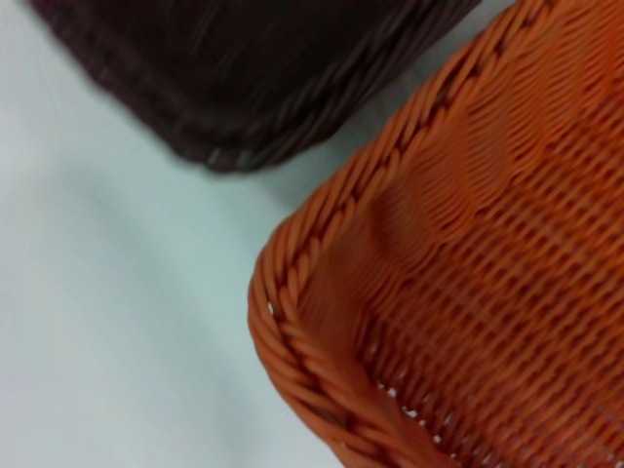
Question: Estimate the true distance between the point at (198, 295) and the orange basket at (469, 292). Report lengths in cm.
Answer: 12 centimetres

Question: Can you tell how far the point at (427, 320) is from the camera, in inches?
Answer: 9 inches

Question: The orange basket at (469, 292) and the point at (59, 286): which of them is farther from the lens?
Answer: The point at (59, 286)

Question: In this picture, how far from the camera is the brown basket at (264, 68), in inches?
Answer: 11 inches

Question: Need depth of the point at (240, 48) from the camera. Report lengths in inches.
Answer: 11 inches

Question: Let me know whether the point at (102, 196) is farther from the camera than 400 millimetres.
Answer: No

